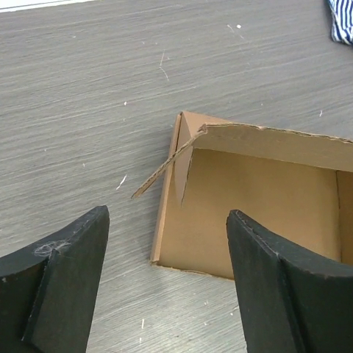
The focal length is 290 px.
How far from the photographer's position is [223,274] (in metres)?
0.36

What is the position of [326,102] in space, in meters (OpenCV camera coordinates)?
(0.252, -0.125, 0.485)

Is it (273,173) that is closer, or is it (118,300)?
(118,300)

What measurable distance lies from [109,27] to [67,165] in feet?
0.82

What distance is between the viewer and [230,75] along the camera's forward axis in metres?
0.47

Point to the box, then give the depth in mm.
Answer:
(266,212), 397 mm

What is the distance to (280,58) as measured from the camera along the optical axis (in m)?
0.50

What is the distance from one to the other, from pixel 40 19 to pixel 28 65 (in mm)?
92

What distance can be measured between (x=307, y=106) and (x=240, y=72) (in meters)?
0.12

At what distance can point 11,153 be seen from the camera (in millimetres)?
371

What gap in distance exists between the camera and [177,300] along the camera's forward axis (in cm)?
34.3

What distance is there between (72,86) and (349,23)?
515 millimetres

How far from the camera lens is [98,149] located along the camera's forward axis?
39.2cm

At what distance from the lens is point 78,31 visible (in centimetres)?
45.4

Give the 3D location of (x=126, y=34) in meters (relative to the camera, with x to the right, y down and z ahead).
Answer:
(-0.082, -0.231, 0.467)

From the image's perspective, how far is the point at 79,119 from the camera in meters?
0.40

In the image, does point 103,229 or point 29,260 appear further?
point 103,229

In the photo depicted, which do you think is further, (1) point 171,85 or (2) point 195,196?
(1) point 171,85
